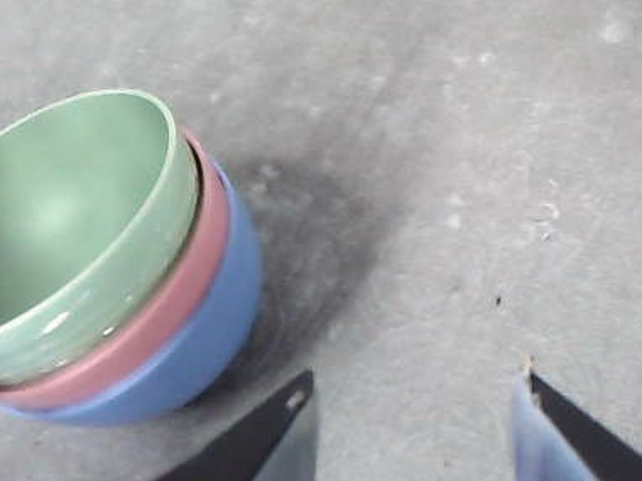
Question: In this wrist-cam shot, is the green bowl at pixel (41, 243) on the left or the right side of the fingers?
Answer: Left for the green bowl at pixel (41, 243).

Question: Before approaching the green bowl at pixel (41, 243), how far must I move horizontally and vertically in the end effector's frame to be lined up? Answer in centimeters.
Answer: It's 18.7 cm to the left and 6.7 cm down in the gripper's frame.

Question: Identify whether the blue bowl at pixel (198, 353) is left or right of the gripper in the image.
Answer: Easy: left.

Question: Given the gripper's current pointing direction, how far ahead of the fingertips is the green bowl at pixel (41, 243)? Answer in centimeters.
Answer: Around 24.1 cm to go.

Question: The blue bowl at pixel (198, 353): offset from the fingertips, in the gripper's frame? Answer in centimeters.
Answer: Using the gripper's own axes, the move from the fingertips to the blue bowl at pixel (198, 353) is 9.0 cm to the left, 8.4 cm down and 16.1 cm forward.

